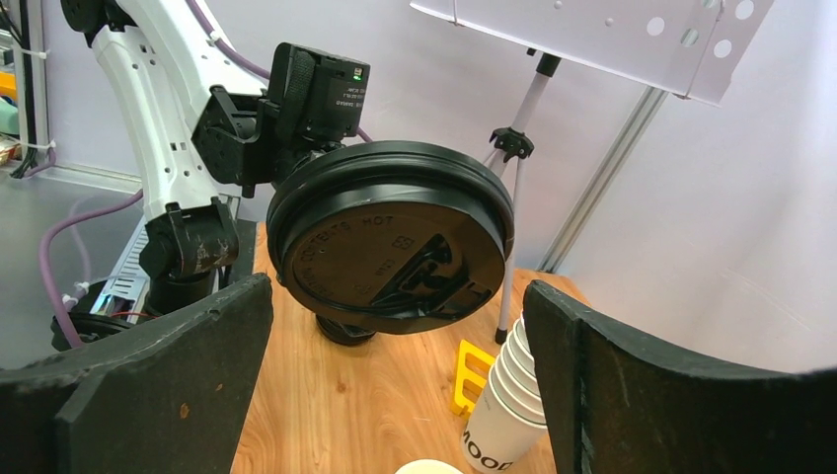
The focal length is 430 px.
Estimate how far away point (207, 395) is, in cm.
10.4
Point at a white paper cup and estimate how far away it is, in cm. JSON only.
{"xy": [497, 436], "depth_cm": 44.5}
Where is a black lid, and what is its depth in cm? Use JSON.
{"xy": [391, 224], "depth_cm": 12.8}
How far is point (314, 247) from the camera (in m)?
0.133
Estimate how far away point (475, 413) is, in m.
0.475
